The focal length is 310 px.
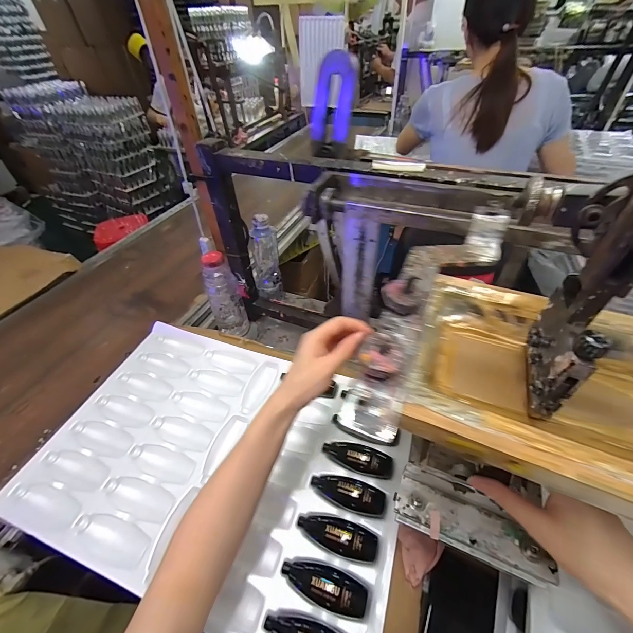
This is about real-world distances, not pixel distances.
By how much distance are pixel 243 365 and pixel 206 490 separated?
0.985ft

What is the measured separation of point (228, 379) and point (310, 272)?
0.974 meters

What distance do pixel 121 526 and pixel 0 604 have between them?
0.281 metres

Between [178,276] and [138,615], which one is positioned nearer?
[138,615]

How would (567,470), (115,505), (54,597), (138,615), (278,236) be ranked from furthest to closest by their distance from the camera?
(278,236), (54,597), (115,505), (138,615), (567,470)

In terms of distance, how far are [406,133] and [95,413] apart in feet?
4.635

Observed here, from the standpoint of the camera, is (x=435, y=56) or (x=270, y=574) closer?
(x=270, y=574)

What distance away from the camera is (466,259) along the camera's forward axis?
310 millimetres

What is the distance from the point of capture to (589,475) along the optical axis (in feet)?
0.565

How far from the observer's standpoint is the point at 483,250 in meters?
0.318

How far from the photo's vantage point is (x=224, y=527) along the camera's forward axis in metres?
0.305

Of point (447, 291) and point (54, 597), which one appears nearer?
point (447, 291)

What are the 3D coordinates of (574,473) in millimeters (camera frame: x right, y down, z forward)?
(147, 89, 174)

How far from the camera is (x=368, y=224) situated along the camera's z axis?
0.426 meters

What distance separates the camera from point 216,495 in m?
0.309

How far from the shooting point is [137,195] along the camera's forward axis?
2.151 metres

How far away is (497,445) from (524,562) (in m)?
0.176

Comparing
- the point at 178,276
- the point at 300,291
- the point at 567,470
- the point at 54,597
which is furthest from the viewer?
the point at 300,291

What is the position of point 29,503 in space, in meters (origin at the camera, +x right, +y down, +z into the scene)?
(-0.415, 0.270, 0.444)

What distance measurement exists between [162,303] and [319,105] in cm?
64.7

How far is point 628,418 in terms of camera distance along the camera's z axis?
0.708 ft

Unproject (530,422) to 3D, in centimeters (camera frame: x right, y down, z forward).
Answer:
(15.2, 7.5, 21.7)

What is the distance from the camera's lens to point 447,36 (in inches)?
64.85
